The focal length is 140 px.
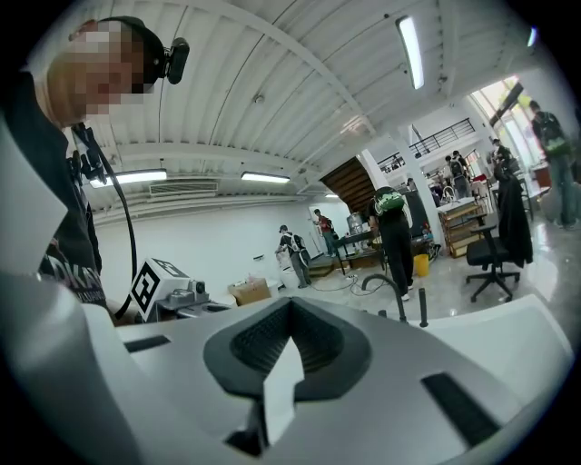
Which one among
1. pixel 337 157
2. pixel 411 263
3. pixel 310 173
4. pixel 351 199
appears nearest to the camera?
pixel 411 263

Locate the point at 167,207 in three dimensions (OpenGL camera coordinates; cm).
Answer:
(-218.0, 39.1, -197.0)

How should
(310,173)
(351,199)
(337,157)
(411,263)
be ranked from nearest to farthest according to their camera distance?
(411,263)
(337,157)
(310,173)
(351,199)

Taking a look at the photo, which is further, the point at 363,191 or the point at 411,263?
the point at 363,191

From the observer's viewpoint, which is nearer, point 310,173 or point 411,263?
point 411,263

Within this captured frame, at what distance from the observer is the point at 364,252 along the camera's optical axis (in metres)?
2.75

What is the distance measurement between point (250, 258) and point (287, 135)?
2664 mm

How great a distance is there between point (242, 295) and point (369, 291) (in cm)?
199.0

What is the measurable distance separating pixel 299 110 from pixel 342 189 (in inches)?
110.51

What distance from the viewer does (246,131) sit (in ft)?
5.31

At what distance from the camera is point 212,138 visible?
1499 millimetres

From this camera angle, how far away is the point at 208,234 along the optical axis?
272.8cm

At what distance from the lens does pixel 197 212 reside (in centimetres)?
263.7

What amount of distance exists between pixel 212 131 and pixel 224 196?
1.53 m

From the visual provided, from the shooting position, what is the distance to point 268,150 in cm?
218.4

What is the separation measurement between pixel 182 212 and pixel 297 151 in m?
2.65

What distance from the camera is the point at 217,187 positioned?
7.794 feet

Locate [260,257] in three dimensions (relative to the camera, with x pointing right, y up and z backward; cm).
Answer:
(-71.4, -69.4, -333.4)

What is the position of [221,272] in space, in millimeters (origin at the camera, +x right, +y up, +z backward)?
(-1458, -903, -2682)

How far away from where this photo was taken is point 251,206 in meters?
3.56

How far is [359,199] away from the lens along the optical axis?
13.333ft

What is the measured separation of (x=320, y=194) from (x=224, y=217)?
3143mm

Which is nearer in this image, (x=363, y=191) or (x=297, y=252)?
(x=297, y=252)
